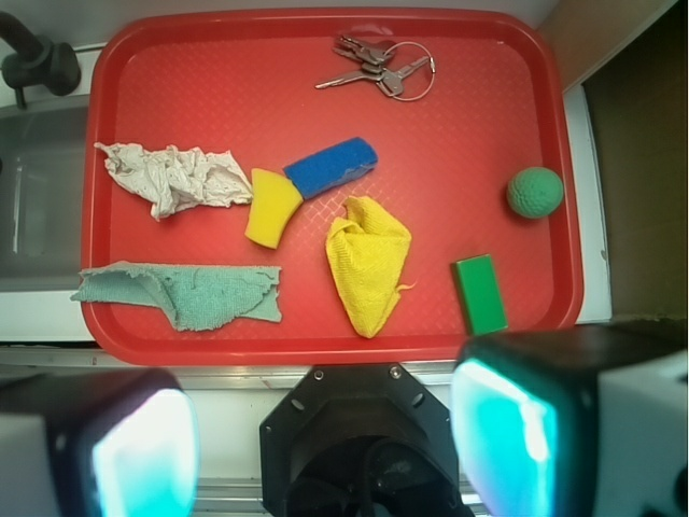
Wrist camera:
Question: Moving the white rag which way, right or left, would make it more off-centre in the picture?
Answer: left

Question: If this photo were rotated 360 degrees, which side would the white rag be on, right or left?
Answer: left

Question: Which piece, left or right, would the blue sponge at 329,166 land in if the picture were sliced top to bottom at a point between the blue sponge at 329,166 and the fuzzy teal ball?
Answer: left

